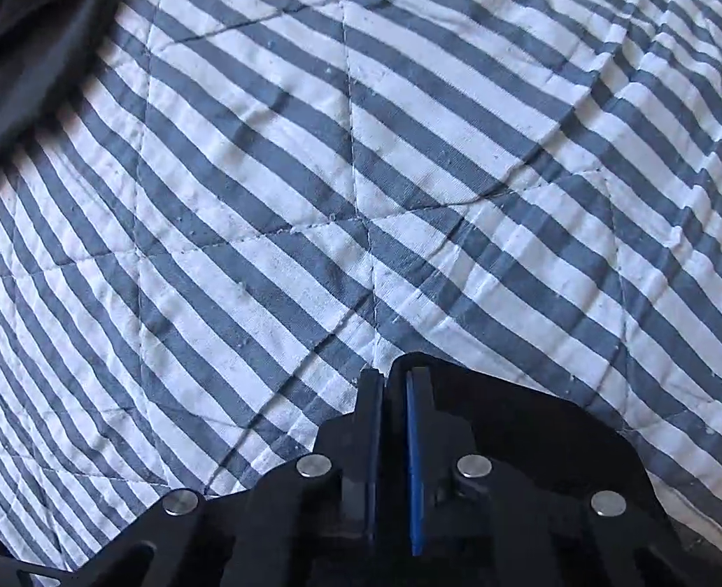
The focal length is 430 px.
Tell me how far into the scene the spot at (378, 78) sits, measured from the camera.
(a) 80 centimetres
(b) 16 centimetres
(c) 36 centimetres
(b)
depth of the spot at (369, 248)
(a) 26 centimetres
(b) 16 centimetres
(b)
Work out how far the spot at (392, 334) is from the camera's viewpoint.
(a) 17 centimetres
(b) 12 centimetres
(a)
How far does the camera sit from the spot at (251, 167)?
(a) 17 centimetres
(b) 31 centimetres
(a)
Depth reading at the spot at (475, 12)?
(a) 30 centimetres
(b) 16 centimetres
(c) 5 centimetres
(d) 9 centimetres
(b)
Does the spot at (33, 313) lie farther from the camera than the spot at (315, 265)?
(a) No
(b) Yes
(b)
How far is the spot at (33, 313) away from the spot at (251, 167)?
(a) 28 centimetres
(b) 49 centimetres
(c) 16 centimetres
(c)
